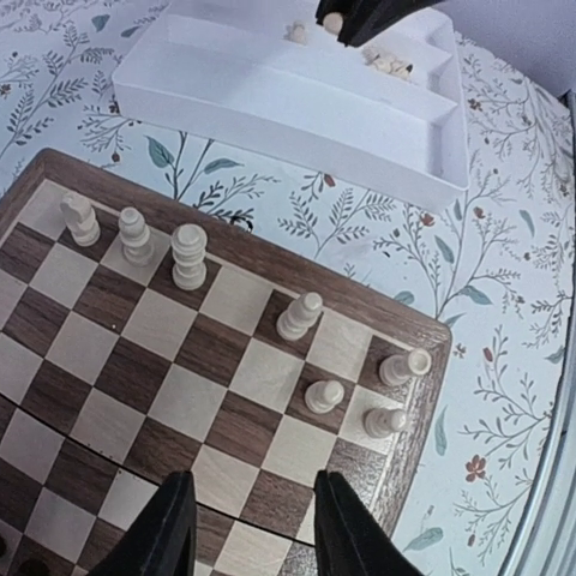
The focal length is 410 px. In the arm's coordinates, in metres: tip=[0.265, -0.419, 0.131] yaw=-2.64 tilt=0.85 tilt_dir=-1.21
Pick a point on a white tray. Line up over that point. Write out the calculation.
White tray: at (214, 71)
Going straight down, the gripper lands at: (225, 466)
Gap right in the picture ≈ -0.016 m
Gap up in the picture ≈ 0.291 m
Picture right, in the arm's axes = (cos(yaw), sin(yaw)) = (cos(-2.64), sin(-2.64)) = (-0.877, -0.481)
Picture up, in the arm's axes = (-sin(yaw), cos(yaw)) = (0.481, -0.877)
Move = gap right × picture right + gap up × picture up = -0.016 × (-0.877, -0.481) + 0.291 × (0.481, -0.877) = (0.154, -0.248) m
Goal = tip + move = (0.265, -0.419) + (0.154, -0.248) = (0.419, -0.667) m
Length of the move = √(0.154² + (-0.248)²) = 0.292 m
Lined up before the move (within 0.02 m)? 0.292 ≥ 0.02, so no
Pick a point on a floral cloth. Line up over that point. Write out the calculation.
Floral cloth: at (9, 81)
Going straight down, the gripper lands at: (225, 466)
Gap right in the picture ≈ -0.199 m
Gap up in the picture ≈ 0.284 m
Picture right, in the arm's axes = (cos(yaw), sin(yaw)) = (cos(-2.64), sin(-2.64)) = (-0.877, -0.481)
Picture up, in the arm's axes = (-sin(yaw), cos(yaw)) = (0.481, -0.877)
Move = gap right × picture right + gap up × picture up = -0.199 × (-0.877, -0.481) + 0.284 × (0.481, -0.877) = (0.311, -0.153) m
Goal = tip + move = (0.265, -0.419) + (0.311, -0.153) = (0.576, -0.572) m
Length of the move = √(0.311² + (-0.153)²) = 0.347 m
Lined up before the move (within 0.02 m)? 0.347 ≥ 0.02, so no
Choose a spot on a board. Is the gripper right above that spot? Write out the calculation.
Board: at (81, 378)
Going straight down, the gripper lands at: (225, 466)
Gap right in the picture ≈ -0.074 m
Gap up in the picture ≈ 0.040 m
Picture right, in the arm's axes = (cos(yaw), sin(yaw)) = (cos(-2.64), sin(-2.64)) = (-0.877, -0.481)
Picture up, in the arm's axes = (-sin(yaw), cos(yaw)) = (0.481, -0.877)
Move = gap right × picture right + gap up × picture up = -0.074 × (-0.877, -0.481) + 0.040 × (0.481, -0.877) = (0.084, 0.001) m
Goal = tip + move = (0.265, -0.419) + (0.084, 0.001) = (0.349, -0.418) m
Length of the move = √(0.084² + 0.001²) = 0.084 m
Lined up (within 0.02 m)? 0.084 ≥ 0.02, so no
